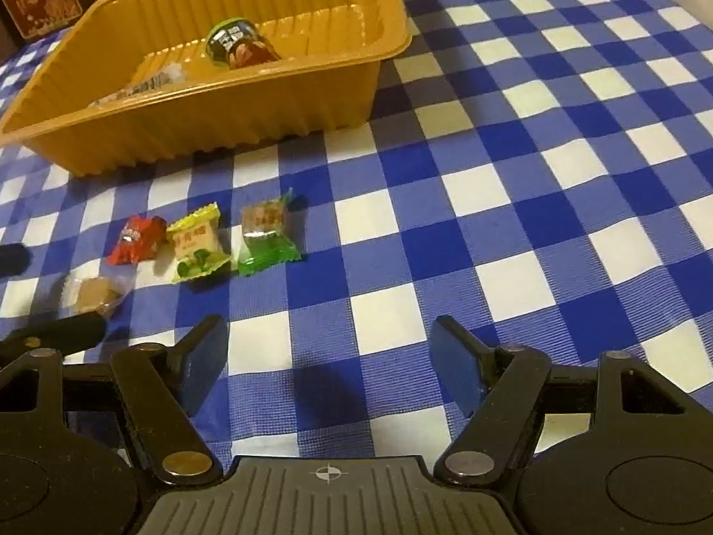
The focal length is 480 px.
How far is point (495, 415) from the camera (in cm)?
6.8
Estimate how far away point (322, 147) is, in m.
0.269
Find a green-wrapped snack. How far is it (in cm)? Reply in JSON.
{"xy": [266, 241], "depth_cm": 21.9}
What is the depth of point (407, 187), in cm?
23.6
